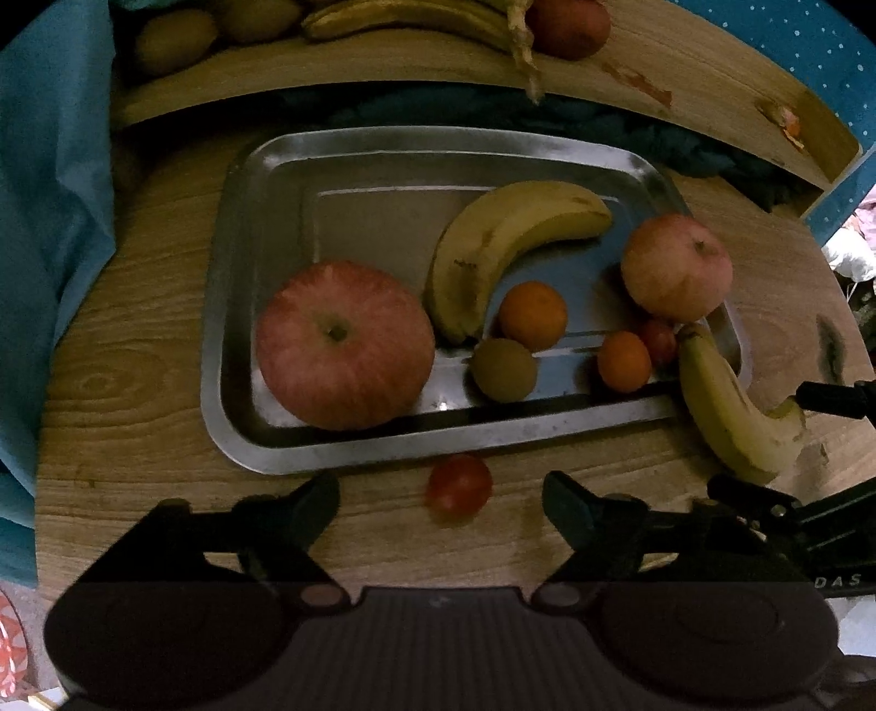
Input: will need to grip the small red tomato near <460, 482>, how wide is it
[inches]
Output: 1.0 in
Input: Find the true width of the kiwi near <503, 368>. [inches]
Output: 1.1 in
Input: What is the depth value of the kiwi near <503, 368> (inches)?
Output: 6.5 in
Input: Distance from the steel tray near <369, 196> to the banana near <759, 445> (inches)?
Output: 9.7 in
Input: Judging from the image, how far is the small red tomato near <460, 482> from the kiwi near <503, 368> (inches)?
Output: 2.0 in
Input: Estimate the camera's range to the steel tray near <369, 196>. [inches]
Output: 8.1 in
